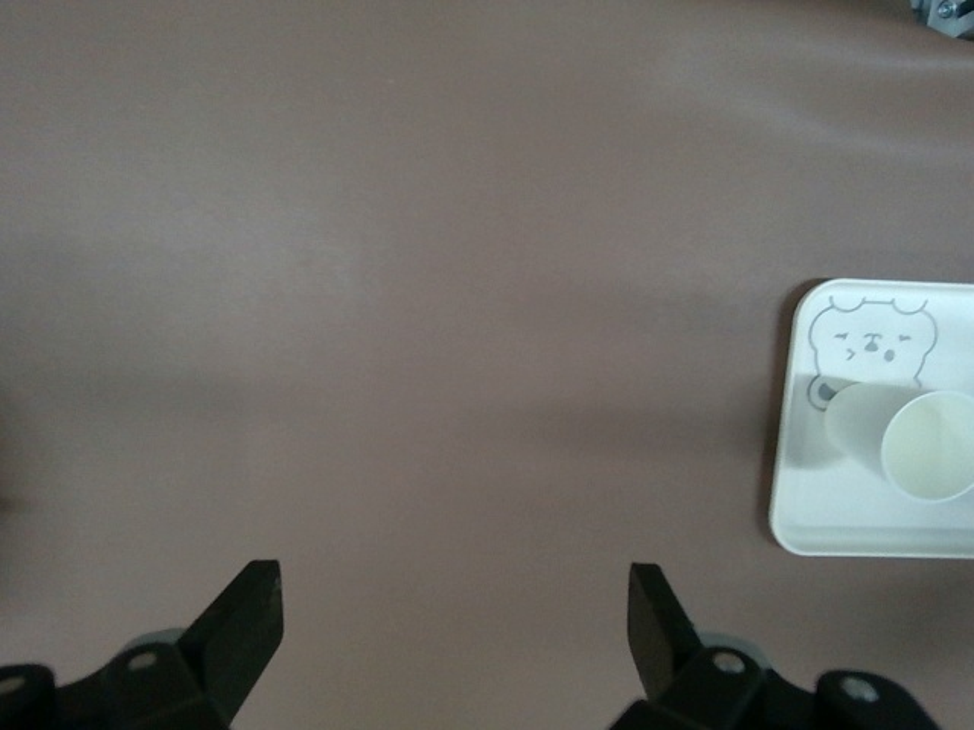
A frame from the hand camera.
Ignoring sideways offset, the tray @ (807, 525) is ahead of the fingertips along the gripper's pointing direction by 0.306 meters.
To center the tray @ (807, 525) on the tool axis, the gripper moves 0.266 meters to the right and 0.090 meters down.
